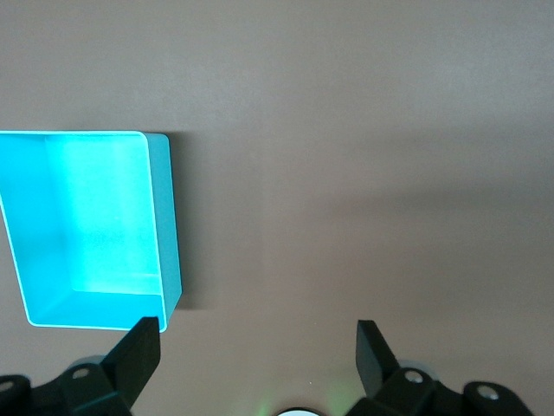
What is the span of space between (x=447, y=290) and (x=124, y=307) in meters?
0.586

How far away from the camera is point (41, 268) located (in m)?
0.579

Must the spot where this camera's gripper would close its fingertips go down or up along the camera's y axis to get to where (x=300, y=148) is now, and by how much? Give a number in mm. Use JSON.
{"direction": "up", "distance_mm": 166}

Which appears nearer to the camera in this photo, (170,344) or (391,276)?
(391,276)

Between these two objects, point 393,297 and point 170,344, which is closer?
point 393,297

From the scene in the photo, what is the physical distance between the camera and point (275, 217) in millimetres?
585

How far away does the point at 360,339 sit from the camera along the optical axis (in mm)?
140

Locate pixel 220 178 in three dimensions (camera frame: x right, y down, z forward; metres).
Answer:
(-0.101, -0.057, 0.573)

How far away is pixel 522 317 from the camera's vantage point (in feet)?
1.991

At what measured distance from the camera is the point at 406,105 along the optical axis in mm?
522

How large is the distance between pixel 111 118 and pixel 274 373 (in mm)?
567

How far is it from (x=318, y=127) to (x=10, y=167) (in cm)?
48.4

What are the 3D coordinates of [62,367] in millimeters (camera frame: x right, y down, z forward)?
(-460, 331, 705)

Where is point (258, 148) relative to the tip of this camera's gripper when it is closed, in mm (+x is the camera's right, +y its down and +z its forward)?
(-25, -166, 391)

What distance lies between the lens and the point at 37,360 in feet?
2.311

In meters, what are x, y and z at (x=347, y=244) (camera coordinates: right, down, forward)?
(0.119, 0.058, 0.590)

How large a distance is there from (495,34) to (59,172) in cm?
74.0

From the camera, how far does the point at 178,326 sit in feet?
2.162

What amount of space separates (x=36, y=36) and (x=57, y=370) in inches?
25.47

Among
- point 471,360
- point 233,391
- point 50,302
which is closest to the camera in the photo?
point 50,302

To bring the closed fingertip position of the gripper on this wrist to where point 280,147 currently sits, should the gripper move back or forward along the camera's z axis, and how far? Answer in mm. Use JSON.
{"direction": "forward", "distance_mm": 388}

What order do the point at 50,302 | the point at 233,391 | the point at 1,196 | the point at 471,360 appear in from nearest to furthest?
the point at 1,196
the point at 50,302
the point at 471,360
the point at 233,391

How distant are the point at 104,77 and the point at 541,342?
2.956 feet

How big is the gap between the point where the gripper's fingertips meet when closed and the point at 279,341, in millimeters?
525

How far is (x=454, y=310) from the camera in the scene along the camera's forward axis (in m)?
0.611

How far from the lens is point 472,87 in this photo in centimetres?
51.0

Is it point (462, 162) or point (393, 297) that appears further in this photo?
point (393, 297)
